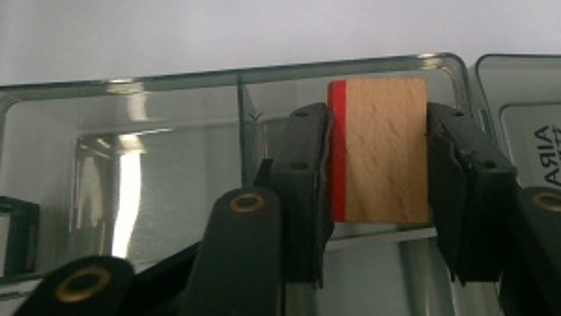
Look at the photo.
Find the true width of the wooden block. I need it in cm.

1.9 cm

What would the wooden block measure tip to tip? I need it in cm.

2.9 cm

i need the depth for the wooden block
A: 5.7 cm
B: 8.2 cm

B: 8.2 cm

